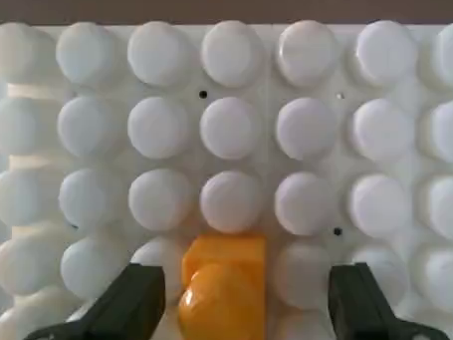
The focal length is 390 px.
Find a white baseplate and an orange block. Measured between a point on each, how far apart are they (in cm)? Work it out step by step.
White baseplate: at (395, 147), depth ≈ 15.9 cm
Orange block: at (221, 308), depth ≈ 12.8 cm
Difference in the image plane ≈ 8.6 cm
Depth difference = 15.9 − 12.8 = 3.1 cm
Total distance = √(difference in the image plane² + depth difference²) = √(8.6² + 3.1²) = 9.1 cm
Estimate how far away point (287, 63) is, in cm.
15.8
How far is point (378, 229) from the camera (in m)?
0.160
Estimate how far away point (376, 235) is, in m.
0.160
